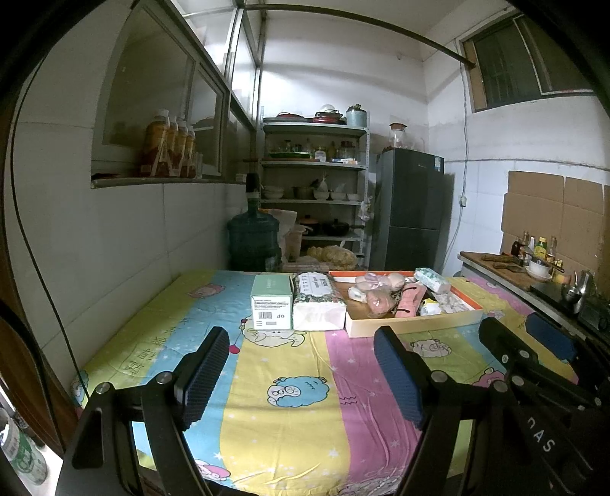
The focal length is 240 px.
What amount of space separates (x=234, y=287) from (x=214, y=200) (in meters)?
0.55

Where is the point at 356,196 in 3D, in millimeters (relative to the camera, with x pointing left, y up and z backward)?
(-517, 665, -2125)

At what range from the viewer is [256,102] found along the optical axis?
6.629ft

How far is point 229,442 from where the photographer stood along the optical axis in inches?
6.93

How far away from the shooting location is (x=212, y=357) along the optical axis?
9.2 centimetres

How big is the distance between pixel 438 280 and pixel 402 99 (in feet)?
9.15

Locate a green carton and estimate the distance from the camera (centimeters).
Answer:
[272, 303], 36.1 centimeters

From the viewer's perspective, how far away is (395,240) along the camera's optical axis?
6.725 feet

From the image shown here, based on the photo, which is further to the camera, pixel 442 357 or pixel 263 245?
pixel 263 245

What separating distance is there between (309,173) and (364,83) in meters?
1.37

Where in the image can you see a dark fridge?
(412, 210)

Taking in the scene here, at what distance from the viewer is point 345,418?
0.21 m

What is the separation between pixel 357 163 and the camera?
2.03 metres

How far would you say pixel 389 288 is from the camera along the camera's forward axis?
43.6 cm

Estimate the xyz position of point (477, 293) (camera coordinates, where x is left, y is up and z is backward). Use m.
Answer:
(-0.488, -0.077, -0.516)

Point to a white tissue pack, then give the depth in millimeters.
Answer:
(318, 305), 361 millimeters

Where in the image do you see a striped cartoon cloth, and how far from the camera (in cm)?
[290, 412], 22.2 cm

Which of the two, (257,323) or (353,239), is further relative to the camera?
(353,239)

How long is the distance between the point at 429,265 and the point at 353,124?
63.57 inches

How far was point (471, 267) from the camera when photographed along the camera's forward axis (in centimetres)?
113.9

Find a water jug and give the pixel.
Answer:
[254,237]

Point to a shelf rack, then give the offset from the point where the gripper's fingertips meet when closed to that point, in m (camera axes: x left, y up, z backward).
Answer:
(312, 202), offset (-0.095, 0.620, -1.958)

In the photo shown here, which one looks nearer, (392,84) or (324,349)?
(324,349)
